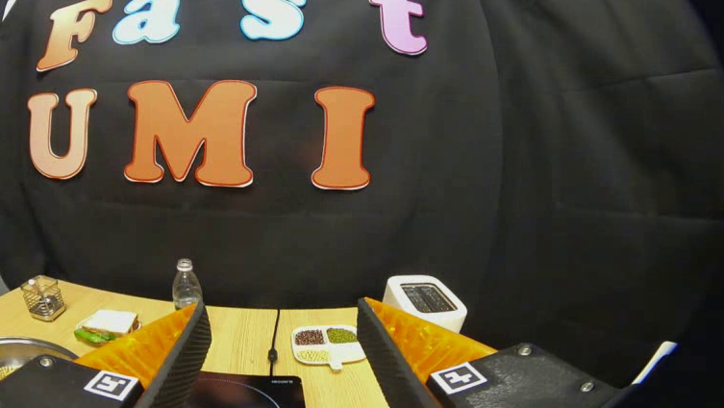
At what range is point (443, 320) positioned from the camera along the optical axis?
47.1 cm

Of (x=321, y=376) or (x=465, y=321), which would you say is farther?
(x=465, y=321)

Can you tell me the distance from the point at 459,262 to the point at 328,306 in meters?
0.444

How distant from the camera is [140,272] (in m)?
0.687

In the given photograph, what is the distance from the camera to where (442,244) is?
0.936 meters

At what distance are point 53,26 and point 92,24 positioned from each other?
0.194m

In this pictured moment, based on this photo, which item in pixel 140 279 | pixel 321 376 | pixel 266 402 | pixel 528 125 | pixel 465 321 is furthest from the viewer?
pixel 465 321

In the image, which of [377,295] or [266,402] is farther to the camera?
[377,295]

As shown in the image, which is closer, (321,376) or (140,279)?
(321,376)

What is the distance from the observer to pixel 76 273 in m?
0.615

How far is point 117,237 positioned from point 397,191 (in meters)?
0.804

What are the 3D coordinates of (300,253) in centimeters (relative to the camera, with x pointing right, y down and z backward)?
(-16.0, 15.3, -80.8)

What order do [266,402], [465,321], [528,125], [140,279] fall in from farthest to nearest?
[465,321] → [528,125] → [140,279] → [266,402]

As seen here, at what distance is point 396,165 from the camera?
2.787 ft

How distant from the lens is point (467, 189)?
3.062ft

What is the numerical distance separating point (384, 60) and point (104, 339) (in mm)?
1076

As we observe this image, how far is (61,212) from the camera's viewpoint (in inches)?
22.40

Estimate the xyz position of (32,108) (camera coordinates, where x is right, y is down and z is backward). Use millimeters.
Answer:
(-972, -308, -468)

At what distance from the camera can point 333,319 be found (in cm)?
71.7

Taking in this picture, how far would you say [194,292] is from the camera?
1.732ft

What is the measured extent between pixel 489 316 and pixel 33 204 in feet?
5.159

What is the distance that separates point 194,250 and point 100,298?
1.122 ft

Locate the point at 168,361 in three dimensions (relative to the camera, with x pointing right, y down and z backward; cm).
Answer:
(-6.2, 6.7, -8.0)
